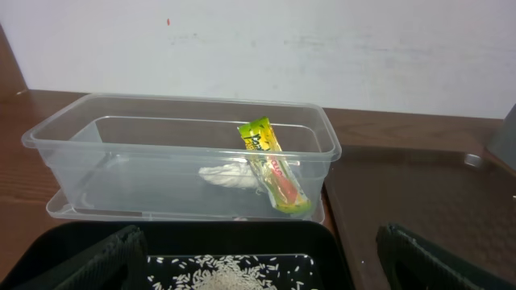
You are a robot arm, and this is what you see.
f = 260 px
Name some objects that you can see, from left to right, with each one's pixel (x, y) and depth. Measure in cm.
clear plastic container: [146, 155], 25.5 cm
white crumpled plastic bag: [235, 175], 26.7 cm
yellow snack packet: [285, 194], 28.4 cm
black tray: [305, 252], 27.4 cm
dark brown tray: [463, 204], 35.7 cm

